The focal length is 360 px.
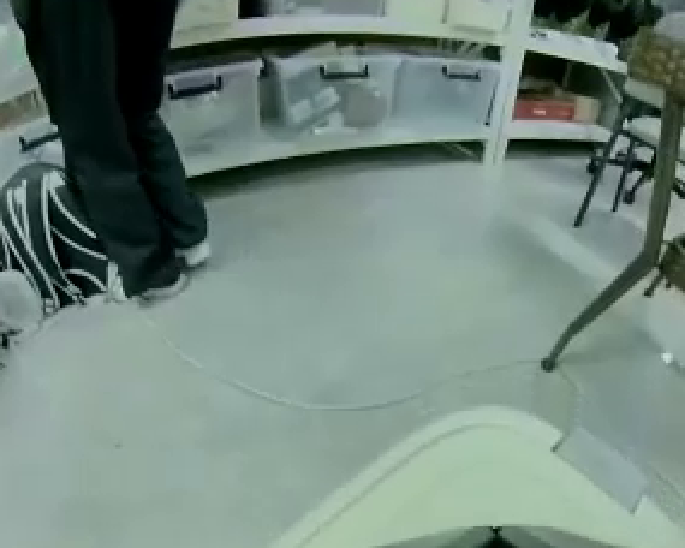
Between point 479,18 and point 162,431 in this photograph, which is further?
point 479,18

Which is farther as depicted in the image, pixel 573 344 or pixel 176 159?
pixel 176 159

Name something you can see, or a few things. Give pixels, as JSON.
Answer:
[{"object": "lid", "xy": [421, 486]}]

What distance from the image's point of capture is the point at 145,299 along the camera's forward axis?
1.034 meters

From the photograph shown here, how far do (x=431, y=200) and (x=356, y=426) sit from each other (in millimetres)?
967

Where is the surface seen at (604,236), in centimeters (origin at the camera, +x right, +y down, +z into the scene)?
(96.9, -18.4, 114.8)

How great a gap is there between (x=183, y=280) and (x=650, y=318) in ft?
4.410

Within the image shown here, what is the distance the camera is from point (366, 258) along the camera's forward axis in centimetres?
109.1

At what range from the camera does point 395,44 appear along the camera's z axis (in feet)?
4.833

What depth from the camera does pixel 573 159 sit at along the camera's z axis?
1.809 metres

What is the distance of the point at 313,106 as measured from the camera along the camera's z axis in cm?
135.4

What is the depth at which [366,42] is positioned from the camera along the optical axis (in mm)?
1477

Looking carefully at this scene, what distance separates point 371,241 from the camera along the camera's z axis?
3.816 feet

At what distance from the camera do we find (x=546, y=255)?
3.466ft

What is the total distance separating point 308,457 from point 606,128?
235.4 cm

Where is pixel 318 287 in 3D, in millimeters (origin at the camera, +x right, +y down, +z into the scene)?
(-64, 34, 1002)

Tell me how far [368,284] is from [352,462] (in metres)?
0.500
